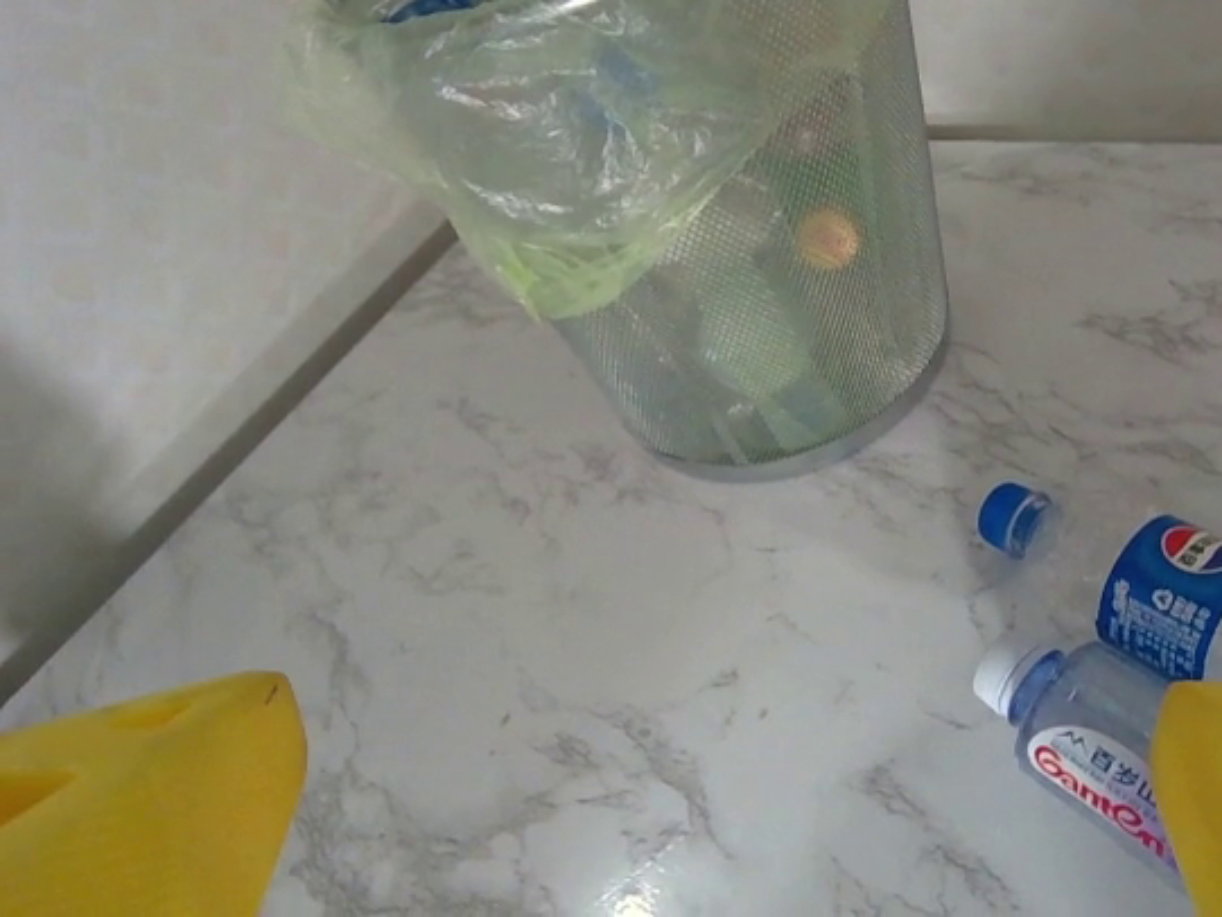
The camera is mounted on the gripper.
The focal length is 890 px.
Work out how far the white cap seen at (1010, 658) is from the camera's viewpoint. Report lengths in centimetres. Reply in plain English.
Roughly 33.3 centimeters.
To pick up the blue cap seen at (1010, 509), how wide is it across? Report lengths in centimetres. Reply in plain English.
Close to 2.5 centimeters.
The red-and-white label seen at (1080, 760) or the blue cap seen at (1010, 509), farther from camera? Reply in plain English.
The blue cap is deeper.
Tell me how far it is between the red-and-white label seen at (1080, 760) and the white cap seen at (1010, 658). Report lengths in centimetres. Reply in plain English.
Approximately 4.6 centimeters.
